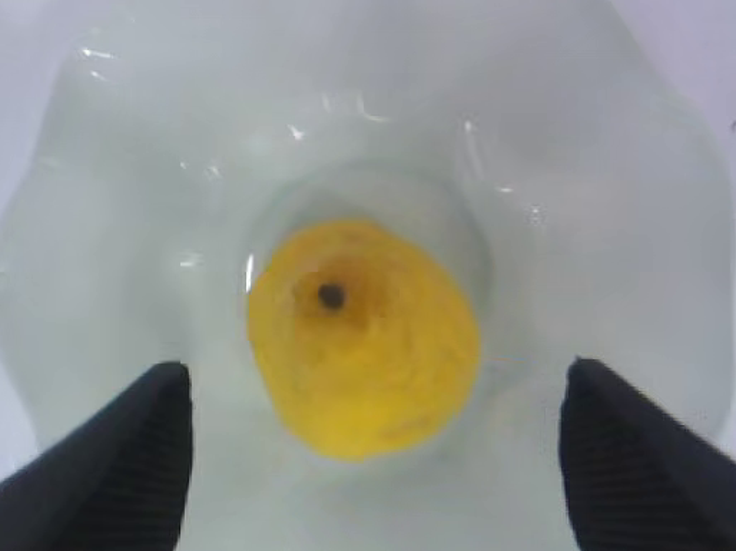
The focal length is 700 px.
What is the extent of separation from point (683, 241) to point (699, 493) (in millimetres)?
205

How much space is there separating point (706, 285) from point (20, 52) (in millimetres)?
263

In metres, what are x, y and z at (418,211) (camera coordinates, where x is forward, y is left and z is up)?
(0.255, -0.019, 0.023)

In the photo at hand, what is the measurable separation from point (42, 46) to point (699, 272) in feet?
0.828

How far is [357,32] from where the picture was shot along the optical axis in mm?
246

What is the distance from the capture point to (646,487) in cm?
9.1

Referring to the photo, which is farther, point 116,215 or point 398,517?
point 398,517

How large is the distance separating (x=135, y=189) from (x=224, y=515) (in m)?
0.119

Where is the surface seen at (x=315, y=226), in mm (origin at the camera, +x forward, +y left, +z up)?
(249, 19, 17)

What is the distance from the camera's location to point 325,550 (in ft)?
0.856

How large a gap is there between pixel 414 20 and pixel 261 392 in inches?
5.68

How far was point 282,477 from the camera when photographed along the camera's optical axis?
0.847ft

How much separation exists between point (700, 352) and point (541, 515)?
0.084m

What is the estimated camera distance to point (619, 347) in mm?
264

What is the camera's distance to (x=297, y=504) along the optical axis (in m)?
0.259

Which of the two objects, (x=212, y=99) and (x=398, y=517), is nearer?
(x=212, y=99)

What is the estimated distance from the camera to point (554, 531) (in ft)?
0.872

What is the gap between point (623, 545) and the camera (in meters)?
0.099

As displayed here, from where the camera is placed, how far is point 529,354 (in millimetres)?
257

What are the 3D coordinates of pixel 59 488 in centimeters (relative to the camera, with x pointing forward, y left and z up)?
(8.2, 3.5, -2.4)
